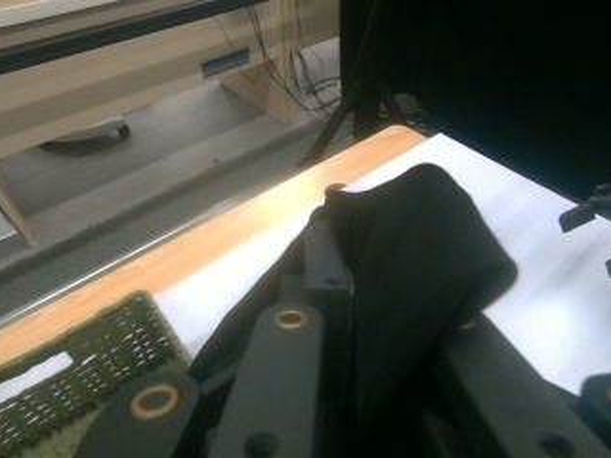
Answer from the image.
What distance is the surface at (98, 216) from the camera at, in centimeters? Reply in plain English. The surface at (98, 216) appears at a camera distance of 152.6 cm.
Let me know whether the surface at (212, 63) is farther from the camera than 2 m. No.
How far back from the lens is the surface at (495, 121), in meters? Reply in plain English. The surface at (495, 121) sits 1.467 m from the camera.
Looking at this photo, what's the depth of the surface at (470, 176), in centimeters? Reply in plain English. Looking through the camera, the surface at (470, 176) is about 70.9 cm away.
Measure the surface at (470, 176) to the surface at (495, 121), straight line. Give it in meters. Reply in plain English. A string stretched from the surface at (470, 176) to the surface at (495, 121) would measure 0.904 m.
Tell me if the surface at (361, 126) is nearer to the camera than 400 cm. Yes.
